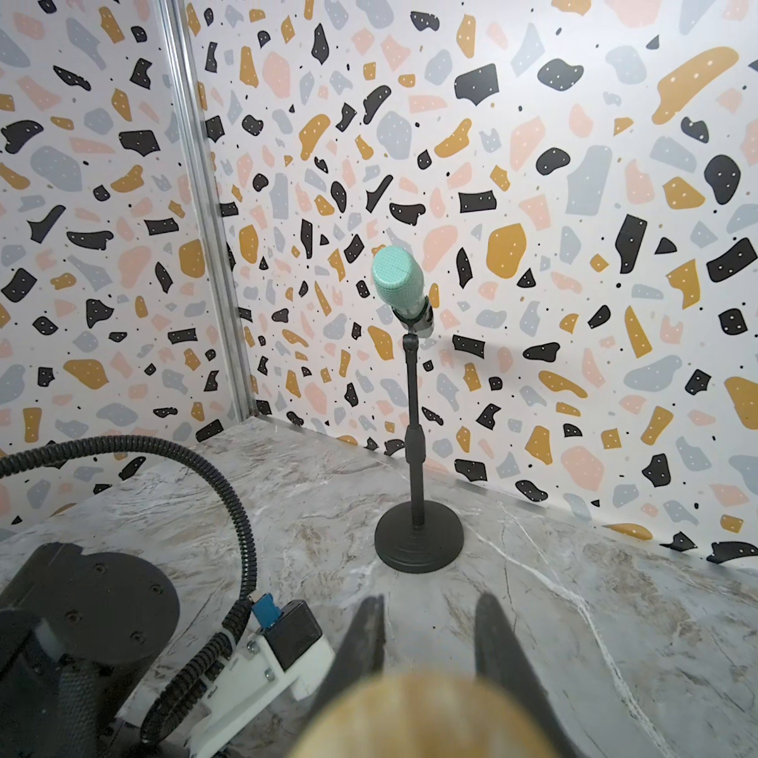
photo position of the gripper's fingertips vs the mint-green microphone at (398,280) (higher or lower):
Lower.
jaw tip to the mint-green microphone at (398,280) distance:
29.6 cm.
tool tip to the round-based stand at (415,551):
44.1 cm.
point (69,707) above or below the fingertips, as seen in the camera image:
Below.
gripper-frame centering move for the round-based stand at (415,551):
2.0 cm to the left and 31.6 cm down.
